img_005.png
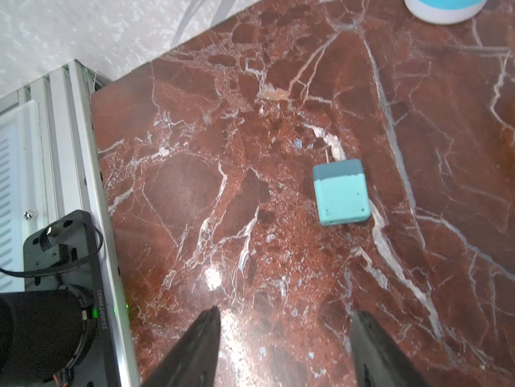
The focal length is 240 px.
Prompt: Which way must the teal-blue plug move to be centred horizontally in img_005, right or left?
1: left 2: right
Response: 1

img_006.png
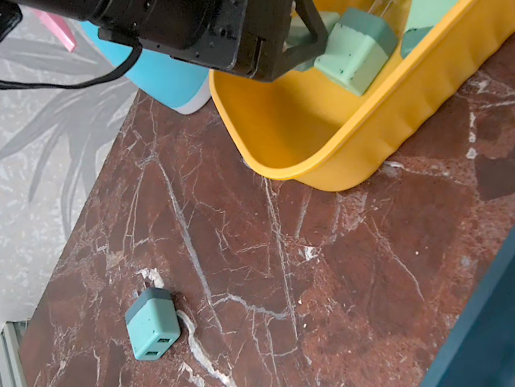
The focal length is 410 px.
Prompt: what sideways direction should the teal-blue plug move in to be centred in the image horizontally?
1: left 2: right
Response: 2

